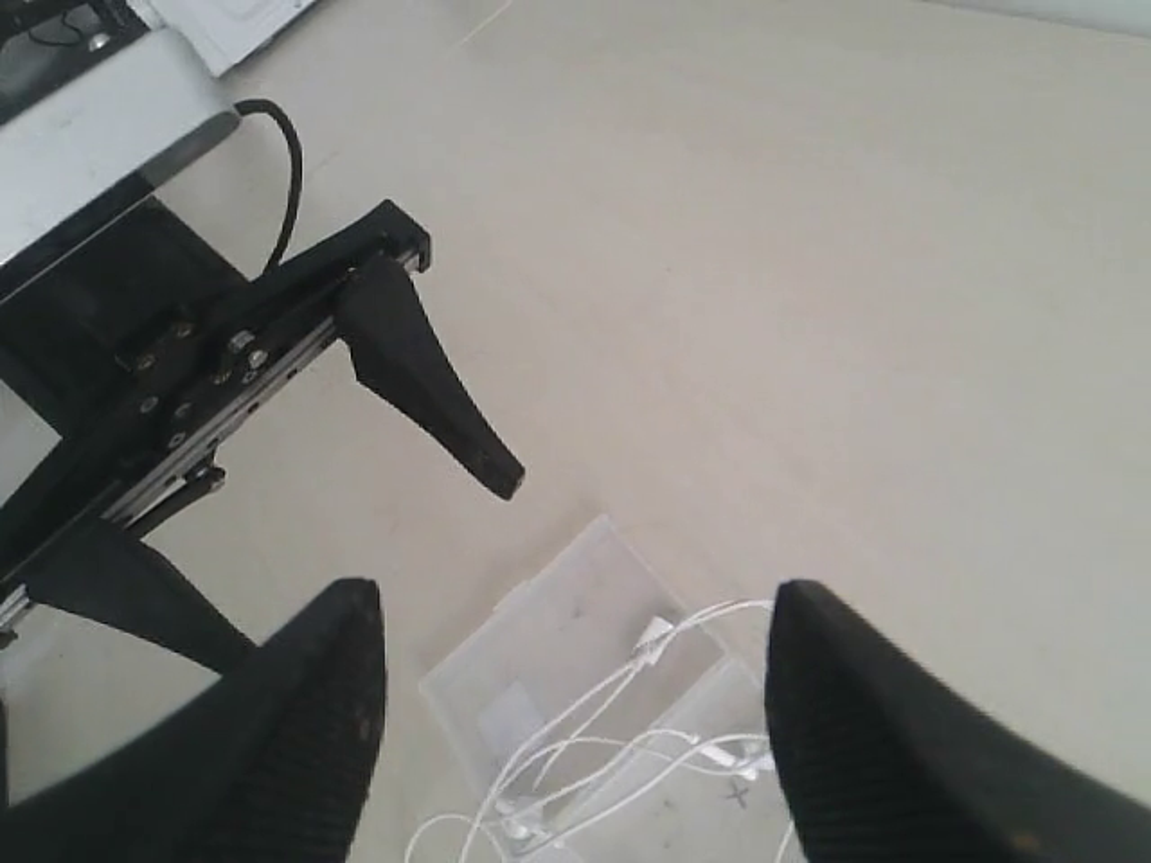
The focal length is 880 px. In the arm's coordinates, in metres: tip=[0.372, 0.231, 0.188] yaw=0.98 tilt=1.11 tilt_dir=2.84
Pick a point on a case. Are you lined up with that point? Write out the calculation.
Case: pixel (556, 631)
Going straight down, the gripper lands: below the picture
Offset right in the picture ≈ -0.130 m
Offset up in the picture ≈ 0.115 m
Picture right, in the arm's axes = (cos(yaw), sin(yaw)) = (cos(0.98), sin(0.98)) = (0.557, 0.830)
Picture up, in the arm's axes = (-sin(yaw), cos(yaw)) = (-0.830, 0.557)
Move = offset right × picture right + offset up × picture up = -0.130 × (0.557, 0.830) + 0.115 × (-0.830, 0.557) = (-0.168, -0.044) m
Target = tip + move = (0.372, 0.231) + (-0.168, -0.044) = (0.204, 0.187) m
Length of the move = √((-0.168)² + (-0.044)²) = 0.174 m
Lined up (within 0.02 m)? 0.174 ≥ 0.02, so no
